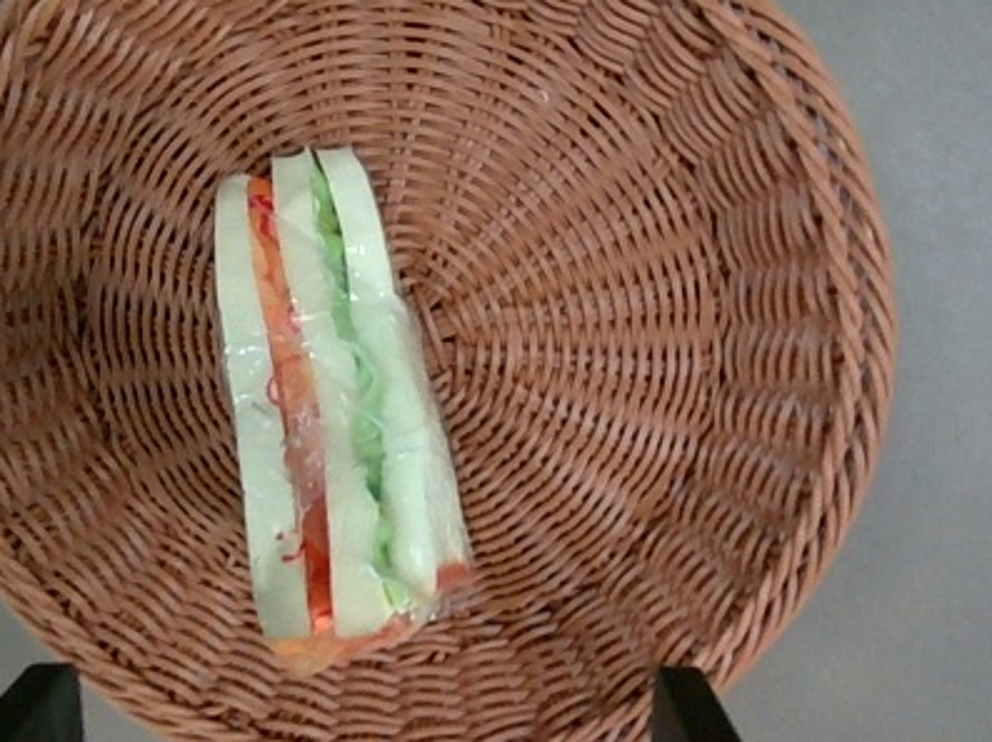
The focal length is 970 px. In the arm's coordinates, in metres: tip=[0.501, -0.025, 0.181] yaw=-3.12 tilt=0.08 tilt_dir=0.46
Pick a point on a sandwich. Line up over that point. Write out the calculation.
Sandwich: pixel (336, 420)
Where the gripper would land: (416, 529)
Offset right in the picture ≈ -0.022 m
Offset up in the picture ≈ 0.022 m
Picture right, in the arm's axes = (cos(yaw), sin(yaw)) = (cos(-3.12), sin(-3.12)) = (-1.000, -0.022)
Picture up, in the arm's axes = (-sin(yaw), cos(yaw)) = (0.022, -1.000)
Move = offset right × picture right + offset up × picture up = -0.022 × (-1.000, -0.022) + 0.022 × (0.022, -1.000) = (0.022, -0.022) m
Target = tip + move = (0.501, -0.025) + (0.022, -0.022) = (0.523, -0.047) m
Distance to move = √(0.022² + (-0.022)²) = 0.031 m
Lined up before moving (within 0.02 m)? 0.031 ≥ 0.02, so no
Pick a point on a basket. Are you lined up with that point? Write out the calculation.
Basket: pixel (690, 258)
Where the gripper would land: (416, 529)
Offset right in the picture ≈ 0.080 m
Offset up in the picture ≈ 0.055 m
Picture right, in the arm's axes = (cos(yaw), sin(yaw)) = (cos(-3.12), sin(-3.12)) = (-1.000, -0.022)
Picture up, in the arm's axes = (-sin(yaw), cos(yaw)) = (0.022, -1.000)
Move = offset right × picture right + offset up × picture up = 0.080 × (-1.000, -0.022) + 0.055 × (0.022, -1.000) = (-0.079, -0.057) m
Target = tip + move = (0.501, -0.025) + (-0.079, -0.057) = (0.422, -0.082) m
Distance to move = √((-0.079)² + (-0.057)²) = 0.097 m
Lined up (within 0.02 m)? 0.097 ≥ 0.02, so no
